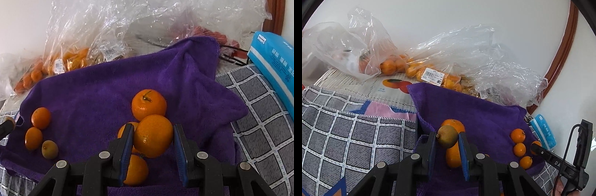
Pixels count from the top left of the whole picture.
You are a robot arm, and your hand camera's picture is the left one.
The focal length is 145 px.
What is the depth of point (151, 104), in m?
0.160
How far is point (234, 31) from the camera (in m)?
0.274
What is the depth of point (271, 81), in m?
0.169
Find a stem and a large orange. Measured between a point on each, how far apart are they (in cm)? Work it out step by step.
Stem: pixel (145, 98), depth ≈ 16.3 cm
Large orange: pixel (153, 135), depth ≈ 10.2 cm
Offset in the image plane ≈ 2.6 cm
Depth offset = 16.3 - 10.2 = 6.1 cm
Straight-line distance = √(offset in the image plane² + depth offset²) = √(2.6² + 6.1²) = 6.6 cm
